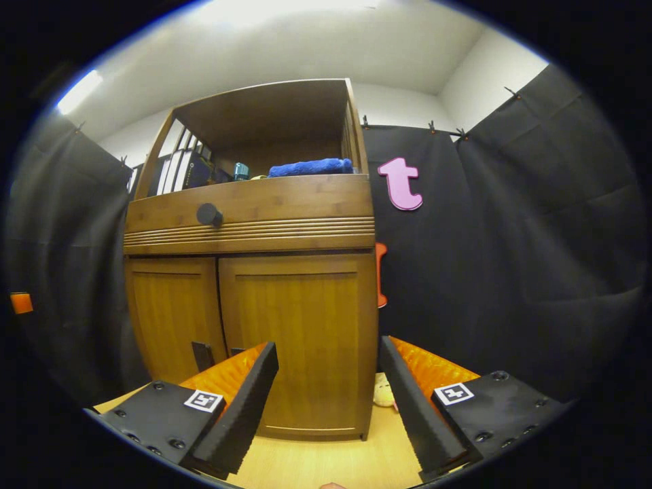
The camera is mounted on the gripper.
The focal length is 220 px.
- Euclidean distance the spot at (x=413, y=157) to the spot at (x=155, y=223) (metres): 1.104
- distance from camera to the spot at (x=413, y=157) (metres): 0.965
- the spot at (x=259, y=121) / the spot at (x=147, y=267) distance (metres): 0.652
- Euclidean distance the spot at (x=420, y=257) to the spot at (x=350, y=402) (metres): 0.746
